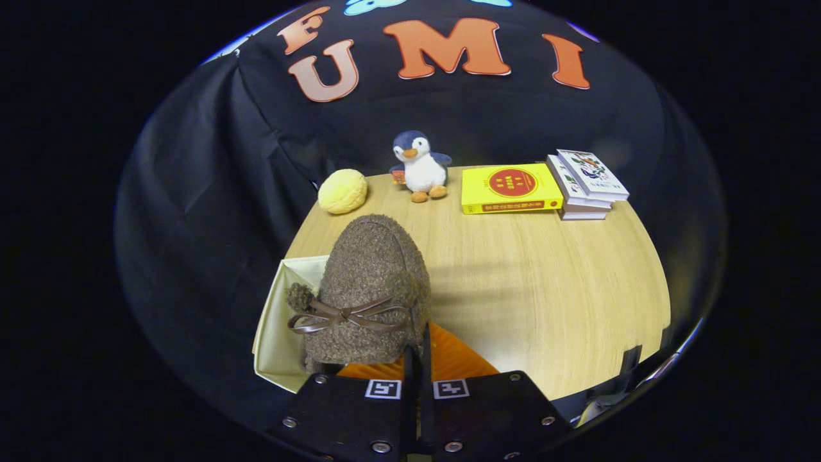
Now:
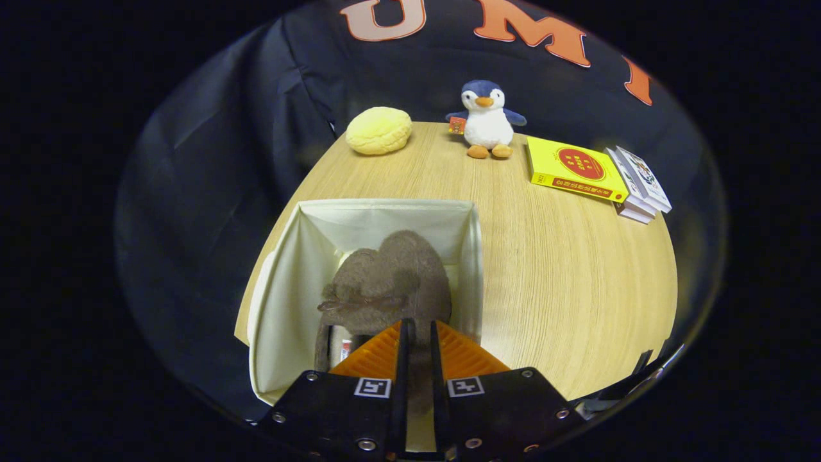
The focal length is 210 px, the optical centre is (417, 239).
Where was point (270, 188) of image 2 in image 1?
[272, 245]
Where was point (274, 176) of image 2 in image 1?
[273, 233]
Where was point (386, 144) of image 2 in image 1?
[347, 204]
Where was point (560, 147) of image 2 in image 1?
[492, 172]
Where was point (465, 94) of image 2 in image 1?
[395, 149]
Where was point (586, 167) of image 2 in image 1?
[516, 184]
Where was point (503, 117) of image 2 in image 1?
[432, 161]
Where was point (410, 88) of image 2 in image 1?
[366, 145]
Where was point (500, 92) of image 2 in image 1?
[422, 139]
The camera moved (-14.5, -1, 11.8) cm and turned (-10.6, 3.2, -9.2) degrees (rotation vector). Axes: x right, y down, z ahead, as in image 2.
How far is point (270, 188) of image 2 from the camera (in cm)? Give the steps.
In image 1: (272, 245)
Lens distortion: too large to triangulate
Estimated depth ≈ 74.7 cm
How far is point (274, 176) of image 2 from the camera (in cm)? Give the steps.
In image 1: (273, 233)
Lens distortion: too large to triangulate
Estimated depth ≈ 75.3 cm
